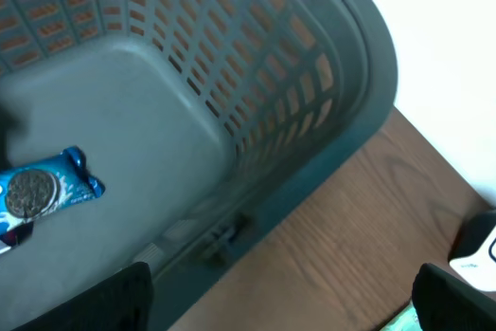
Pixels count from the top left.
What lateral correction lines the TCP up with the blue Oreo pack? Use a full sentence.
The left/right gap between the gripper fingers and the blue Oreo pack measures 0.224 m left.

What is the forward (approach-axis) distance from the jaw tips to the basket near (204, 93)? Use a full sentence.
Moving straight along its axis, the tool tip reaches the level of the basket after 0.305 m.

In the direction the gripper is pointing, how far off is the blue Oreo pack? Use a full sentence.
Along the gripper's pointing direction, the blue Oreo pack lies ahead of the fingertips by 0.160 m.

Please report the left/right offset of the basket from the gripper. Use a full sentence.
To be in line with the basket, the fingertips should slide 0.093 m left.

